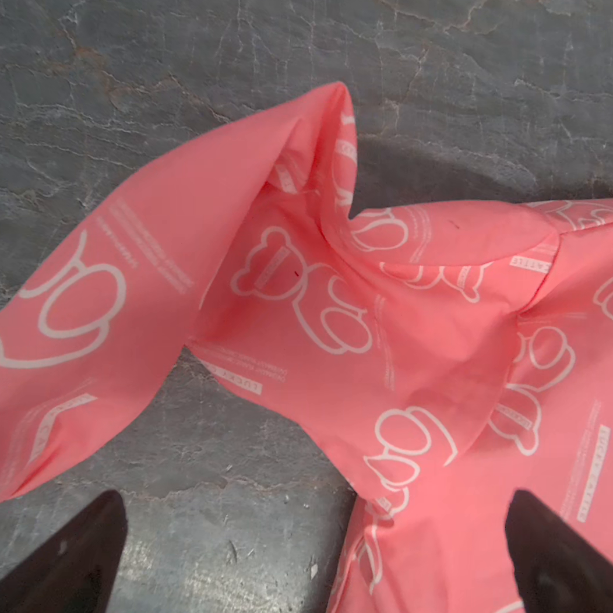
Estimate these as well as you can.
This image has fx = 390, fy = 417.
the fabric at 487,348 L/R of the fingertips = Right
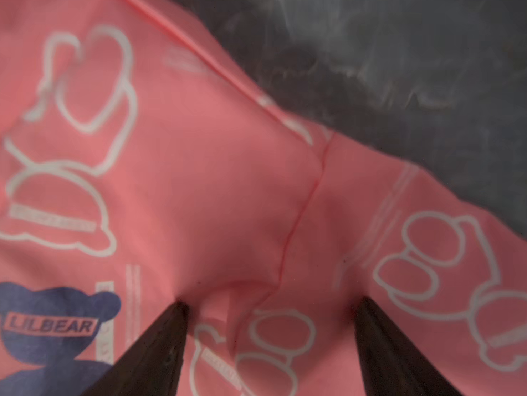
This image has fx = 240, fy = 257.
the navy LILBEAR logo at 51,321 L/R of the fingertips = Left
